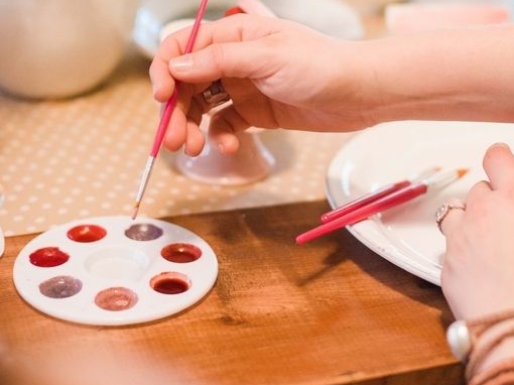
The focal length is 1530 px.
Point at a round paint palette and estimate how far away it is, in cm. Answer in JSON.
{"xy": [114, 271], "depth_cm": 93.6}
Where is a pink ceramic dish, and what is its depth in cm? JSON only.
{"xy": [441, 16], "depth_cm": 135.1}
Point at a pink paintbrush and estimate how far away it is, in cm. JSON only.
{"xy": [174, 94], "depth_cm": 96.5}
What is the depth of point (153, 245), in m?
0.961
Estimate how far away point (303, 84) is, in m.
0.964
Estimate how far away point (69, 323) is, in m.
0.887
